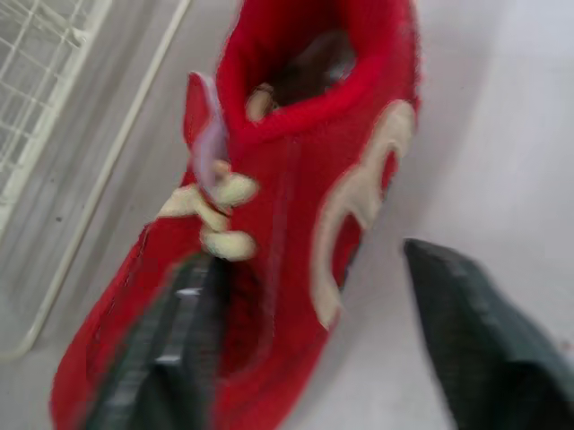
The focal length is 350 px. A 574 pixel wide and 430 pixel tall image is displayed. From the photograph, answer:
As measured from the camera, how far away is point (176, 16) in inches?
6.53

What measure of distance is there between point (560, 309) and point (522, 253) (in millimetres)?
17

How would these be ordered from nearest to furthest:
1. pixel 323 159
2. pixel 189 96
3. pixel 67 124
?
1. pixel 323 159
2. pixel 189 96
3. pixel 67 124

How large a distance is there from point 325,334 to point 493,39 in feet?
0.381

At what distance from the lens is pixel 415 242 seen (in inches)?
4.11

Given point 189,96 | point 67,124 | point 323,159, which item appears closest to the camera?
point 323,159

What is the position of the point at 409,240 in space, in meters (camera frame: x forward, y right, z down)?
(0.109, 0.039, 0.007)

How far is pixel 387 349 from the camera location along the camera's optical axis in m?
0.109

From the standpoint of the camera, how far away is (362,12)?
80 millimetres

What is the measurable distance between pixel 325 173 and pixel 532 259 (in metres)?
0.075

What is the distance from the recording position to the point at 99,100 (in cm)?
17.1

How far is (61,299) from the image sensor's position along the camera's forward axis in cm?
15.6

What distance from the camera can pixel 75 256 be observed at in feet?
0.520

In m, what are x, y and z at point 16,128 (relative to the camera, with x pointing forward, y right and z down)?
(0.186, -0.143, -0.048)

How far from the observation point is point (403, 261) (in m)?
0.112

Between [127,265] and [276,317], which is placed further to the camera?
[127,265]

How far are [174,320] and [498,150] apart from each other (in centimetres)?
11.0

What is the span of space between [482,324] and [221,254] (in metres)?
0.054

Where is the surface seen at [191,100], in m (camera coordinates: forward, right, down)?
(0.100, -0.027, -0.033)

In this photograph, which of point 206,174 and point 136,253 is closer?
point 206,174

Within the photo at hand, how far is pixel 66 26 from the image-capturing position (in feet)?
0.609

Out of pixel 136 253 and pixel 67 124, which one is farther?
pixel 67 124

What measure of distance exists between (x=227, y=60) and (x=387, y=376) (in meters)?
0.104
